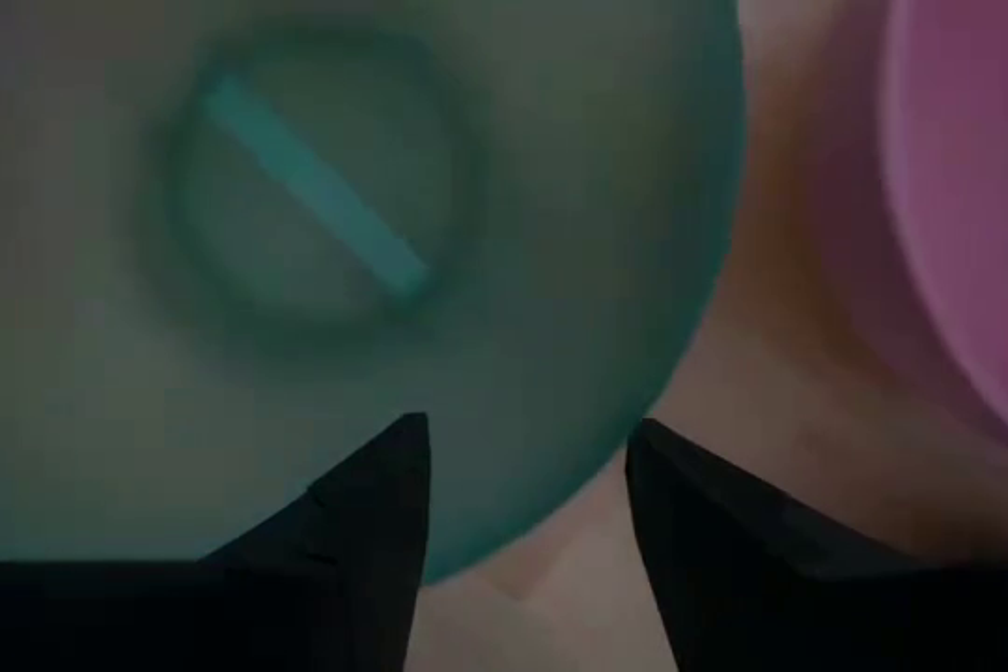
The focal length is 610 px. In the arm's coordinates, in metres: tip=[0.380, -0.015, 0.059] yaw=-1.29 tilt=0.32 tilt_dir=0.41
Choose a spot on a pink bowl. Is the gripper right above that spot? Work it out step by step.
Pink bowl: at (938, 148)
Going straight down, the gripper lands at: (515, 393)
Error right in the picture ~ 0.102 m
Error up in the picture ~ 0.063 m
Picture right, in the arm's axes = (cos(yaw), sin(yaw)) = (cos(-1.29), sin(-1.29)) = (0.277, -0.961)
Picture up, in the arm's axes = (-sin(yaw), cos(yaw)) = (0.961, 0.277)
Move = error right * picture right + error up * picture up = 0.102 * (0.277, -0.961) + 0.063 * (0.961, 0.277) = (0.089, -0.081) m
New position = tip + move = (0.380, -0.015) + (0.089, -0.081) = (0.469, -0.096) m
Distance to move = sqrt(0.089**2 + (-0.081)**2) = 0.120 m
Lined up (within 0.02 m)? 0.120 >= 0.02, so no
